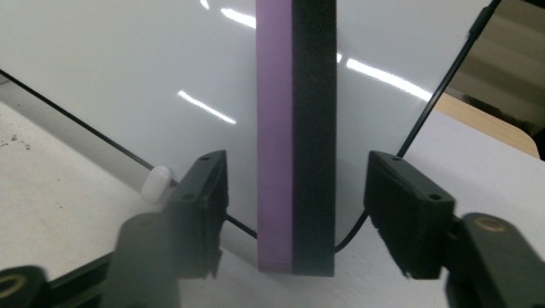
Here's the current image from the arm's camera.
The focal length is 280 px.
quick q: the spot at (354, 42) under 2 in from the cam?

no

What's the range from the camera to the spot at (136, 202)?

The camera is separated from the spot at (136, 202) by 6.8 in.

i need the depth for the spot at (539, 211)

The spot at (539, 211) has a depth from the camera of 10.1 in.

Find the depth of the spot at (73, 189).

The camera is separated from the spot at (73, 189) by 6.7 in.

